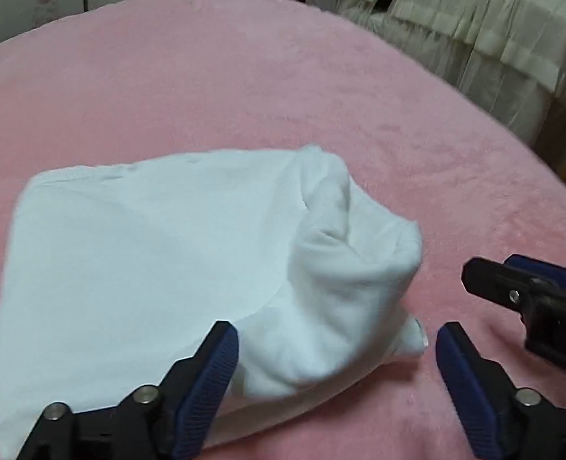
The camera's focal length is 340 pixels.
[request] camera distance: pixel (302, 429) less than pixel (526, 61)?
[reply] Yes
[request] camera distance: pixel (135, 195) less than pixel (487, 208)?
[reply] Yes
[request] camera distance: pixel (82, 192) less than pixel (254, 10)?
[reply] Yes
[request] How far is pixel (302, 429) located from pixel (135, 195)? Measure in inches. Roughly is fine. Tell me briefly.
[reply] Around 7 in.
